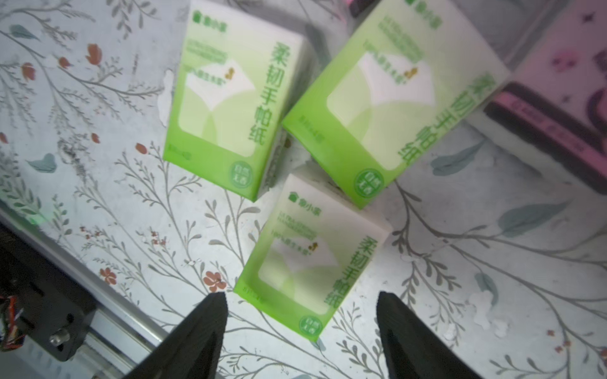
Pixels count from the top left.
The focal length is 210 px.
If this shot were printed on clear film and looked at from the back, would the pink cartoon tissue packet located at 544,117 appear on the left or right of the green packet located at 416,69?
(A) right (B) left
B

When the green packet located at 416,69 is pulled away from the pink cartoon tissue packet located at 544,117, which side of the green packet located at 416,69 goes first, right or left?
(A) right (B) left
B

